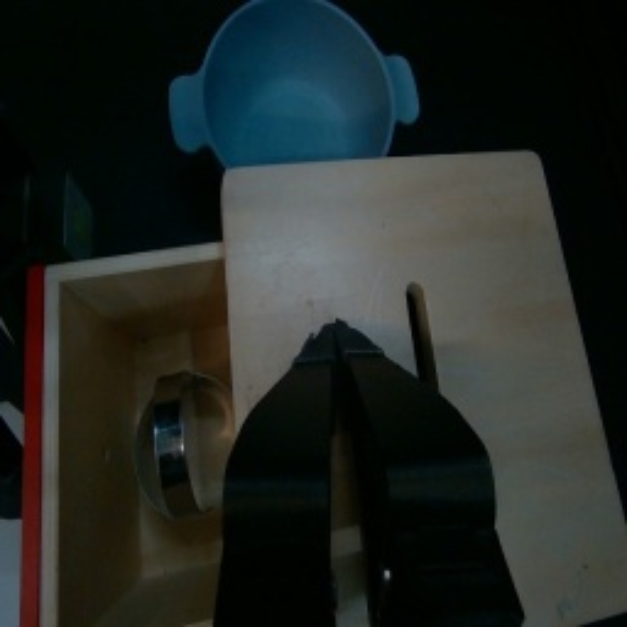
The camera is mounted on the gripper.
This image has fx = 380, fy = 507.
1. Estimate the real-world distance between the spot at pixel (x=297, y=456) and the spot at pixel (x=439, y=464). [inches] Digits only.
1.1
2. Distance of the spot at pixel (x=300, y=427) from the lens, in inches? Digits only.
3.3
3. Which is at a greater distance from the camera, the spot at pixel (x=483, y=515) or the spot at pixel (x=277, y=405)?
spot at pixel (x=277, y=405)
